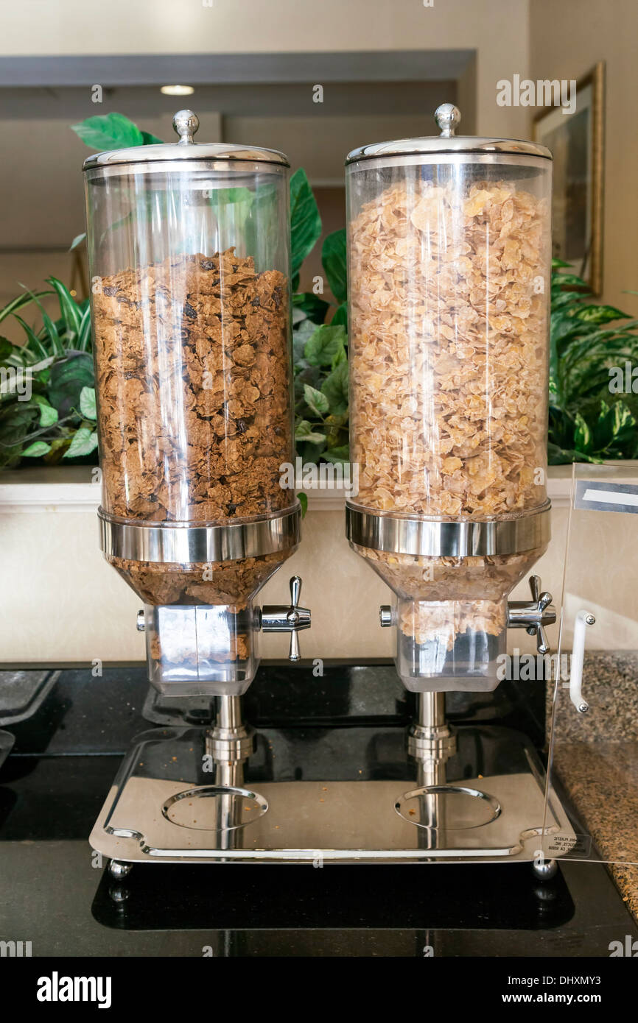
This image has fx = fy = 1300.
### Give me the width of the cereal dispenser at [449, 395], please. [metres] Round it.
0.16m.

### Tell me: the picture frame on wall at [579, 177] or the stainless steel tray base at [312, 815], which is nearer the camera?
The stainless steel tray base.

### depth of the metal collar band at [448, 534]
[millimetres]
1104mm.

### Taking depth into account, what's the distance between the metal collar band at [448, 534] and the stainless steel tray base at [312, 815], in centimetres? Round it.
32cm.

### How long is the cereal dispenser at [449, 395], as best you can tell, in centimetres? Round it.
50cm.

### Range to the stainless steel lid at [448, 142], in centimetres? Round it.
108cm.

